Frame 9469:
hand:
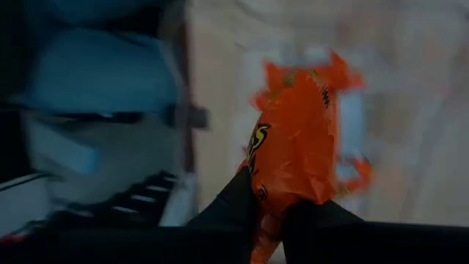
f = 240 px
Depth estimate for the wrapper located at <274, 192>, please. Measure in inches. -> 2.9 in
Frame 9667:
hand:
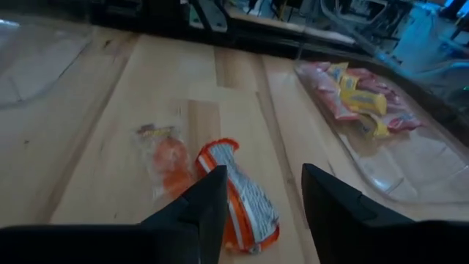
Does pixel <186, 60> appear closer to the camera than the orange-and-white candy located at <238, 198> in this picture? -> no
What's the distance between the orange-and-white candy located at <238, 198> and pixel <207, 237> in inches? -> 2.4 in
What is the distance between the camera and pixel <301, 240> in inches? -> 5.6 in
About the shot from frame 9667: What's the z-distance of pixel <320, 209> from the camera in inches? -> 3.2 in
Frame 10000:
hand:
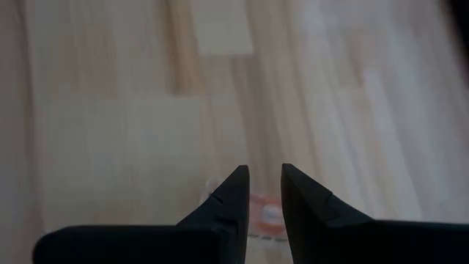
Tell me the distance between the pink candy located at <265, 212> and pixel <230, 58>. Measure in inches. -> 4.2 in
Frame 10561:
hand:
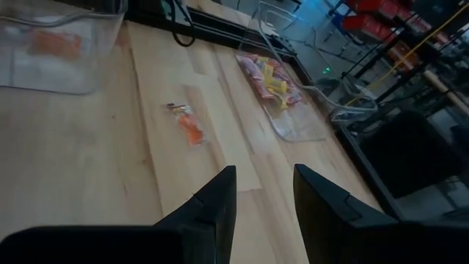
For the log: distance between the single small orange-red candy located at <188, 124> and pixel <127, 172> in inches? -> 4.1 in
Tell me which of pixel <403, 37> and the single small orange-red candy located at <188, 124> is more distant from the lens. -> pixel <403, 37>
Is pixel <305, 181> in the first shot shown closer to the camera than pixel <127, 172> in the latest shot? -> yes
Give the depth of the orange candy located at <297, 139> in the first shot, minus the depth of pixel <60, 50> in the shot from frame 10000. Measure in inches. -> -2.1 in
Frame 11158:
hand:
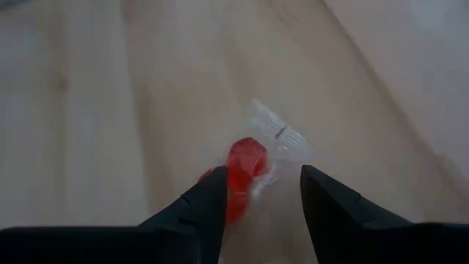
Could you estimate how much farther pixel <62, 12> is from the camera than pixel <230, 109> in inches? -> 2.3 in
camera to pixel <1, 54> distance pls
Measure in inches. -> 7.3 in
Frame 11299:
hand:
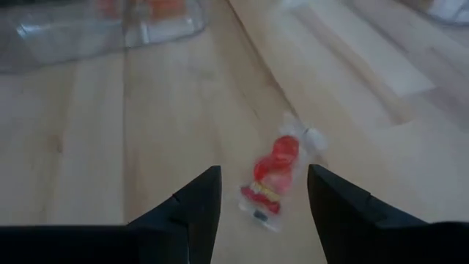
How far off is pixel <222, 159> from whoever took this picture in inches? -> 6.7 in
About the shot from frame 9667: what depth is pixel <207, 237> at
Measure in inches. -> 2.8 in
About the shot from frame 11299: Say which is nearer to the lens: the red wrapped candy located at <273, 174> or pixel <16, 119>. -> the red wrapped candy located at <273, 174>
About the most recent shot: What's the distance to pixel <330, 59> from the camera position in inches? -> 9.2 in
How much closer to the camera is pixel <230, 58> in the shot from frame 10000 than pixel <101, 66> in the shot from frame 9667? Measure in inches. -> 2.6 in
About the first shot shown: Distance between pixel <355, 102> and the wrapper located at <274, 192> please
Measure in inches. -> 6.3 in
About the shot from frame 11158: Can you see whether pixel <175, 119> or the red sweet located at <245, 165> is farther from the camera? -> pixel <175, 119>
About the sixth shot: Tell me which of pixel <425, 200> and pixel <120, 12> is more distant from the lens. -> pixel <120, 12>
